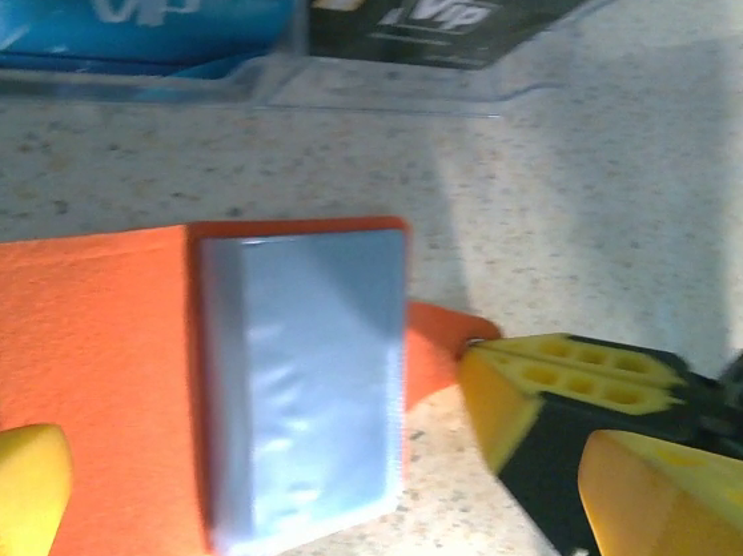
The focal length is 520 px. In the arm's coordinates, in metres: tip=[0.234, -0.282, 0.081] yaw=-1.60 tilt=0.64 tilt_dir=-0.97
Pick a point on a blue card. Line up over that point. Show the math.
Blue card: at (92, 3)
Going straight down, the gripper lands at: (214, 369)
Error right in the image ≈ -0.031 m
Error up in the image ≈ 0.086 m
Image right, in the arm's axes = (cos(yaw), sin(yaw)) = (cos(-1.60), sin(-1.60)) = (-0.029, -1.000)
Image up, in the arm's axes = (-sin(yaw), cos(yaw)) = (1.000, -0.029)
Move = error right × image right + error up × image up = -0.031 × (-0.029, -1.000) + 0.086 × (1.000, -0.029) = (0.087, 0.029) m
Target = tip + move = (0.234, -0.282) + (0.087, 0.029) = (0.321, -0.253) m
Length of the move = √(0.087² + 0.029²) = 0.092 m
Lined up before moving (within 0.02 m)? 0.092 ≥ 0.02, so no
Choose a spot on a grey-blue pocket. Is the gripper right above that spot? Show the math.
Grey-blue pocket: at (305, 389)
Going straight down, the gripper lands at: (214, 369)
Error right in the image ≈ 0.025 m
Error up in the image ≈ -0.007 m
Image right, in the arm's axes = (cos(yaw), sin(yaw)) = (cos(-1.60), sin(-1.60)) = (-0.029, -1.000)
Image up, in the arm's axes = (-sin(yaw), cos(yaw)) = (1.000, -0.029)
Move = error right × image right + error up × image up = 0.025 × (-0.029, -1.000) + (-0.007) × (1.000, -0.029) = (-0.008, -0.025) m
Target = tip + move = (0.234, -0.282) + (-0.008, -0.025) = (0.226, -0.307) m
Length of the move = √((-0.008)² + (-0.025)²) = 0.026 m
Lined up (within 0.02 m)? 0.026 ≥ 0.02, so no
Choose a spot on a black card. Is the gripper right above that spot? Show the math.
Black card: at (450, 8)
Going straight down, the gripper lands at: (214, 369)
Error right in the image ≈ 0.059 m
Error up in the image ≈ 0.100 m
Image right, in the arm's axes = (cos(yaw), sin(yaw)) = (cos(-1.60), sin(-1.60)) = (-0.029, -1.000)
Image up, in the arm's axes = (-sin(yaw), cos(yaw)) = (1.000, -0.029)
Move = error right × image right + error up × image up = 0.059 × (-0.029, -1.000) + 0.100 × (1.000, -0.029) = (0.098, -0.062) m
Target = tip + move = (0.234, -0.282) + (0.098, -0.062) = (0.332, -0.344) m
Length of the move = √(0.098² + (-0.062)²) = 0.116 m
Lined up (within 0.02 m)? 0.116 ≥ 0.02, so no
